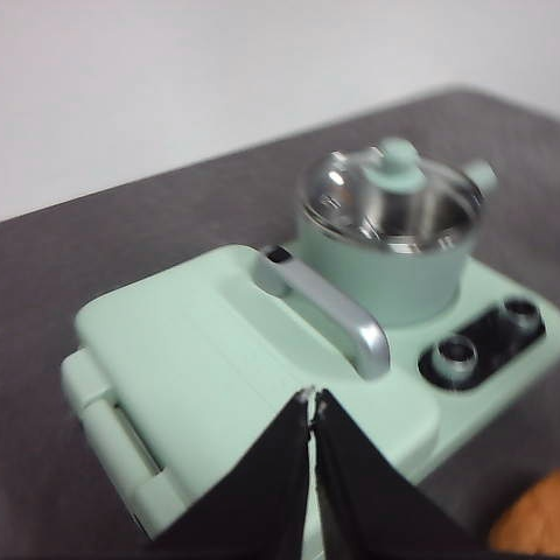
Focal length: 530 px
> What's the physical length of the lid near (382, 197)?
approximately 15.7 centimetres
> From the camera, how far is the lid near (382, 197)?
approximately 43.7 centimetres
